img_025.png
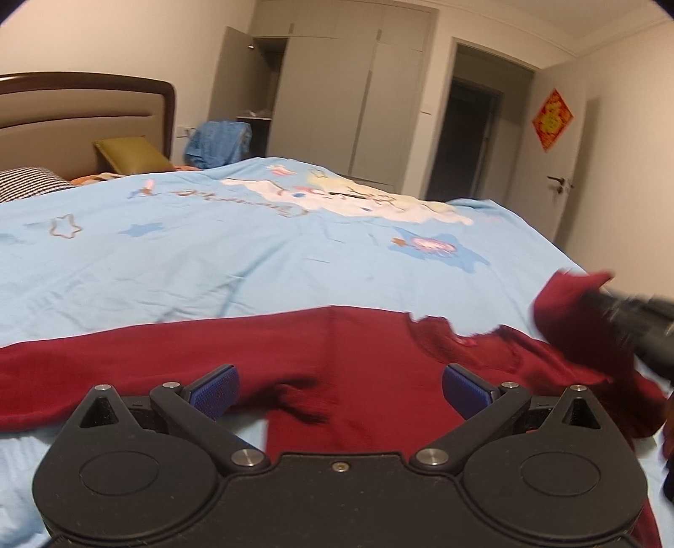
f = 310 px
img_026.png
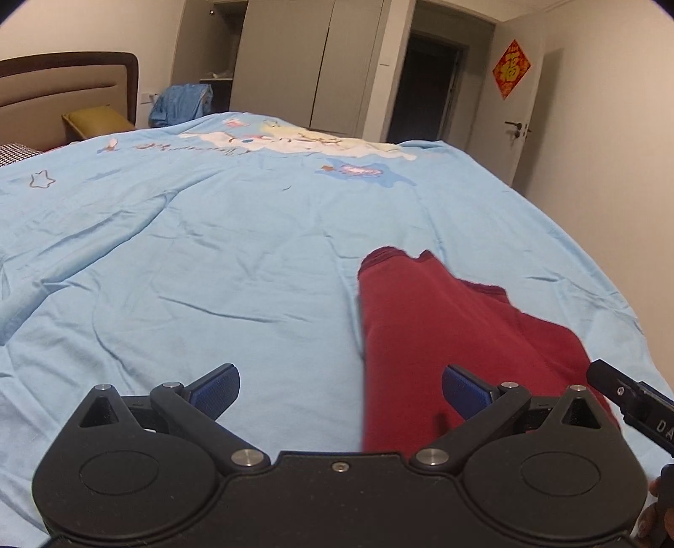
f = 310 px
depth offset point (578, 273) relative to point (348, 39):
-1638 millimeters
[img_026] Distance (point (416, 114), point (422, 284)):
4349 millimeters
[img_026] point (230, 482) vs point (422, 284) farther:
point (422, 284)
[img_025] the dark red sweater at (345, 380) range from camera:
287 millimeters
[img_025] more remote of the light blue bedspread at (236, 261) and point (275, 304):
the light blue bedspread at (236, 261)
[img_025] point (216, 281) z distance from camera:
393 millimeters
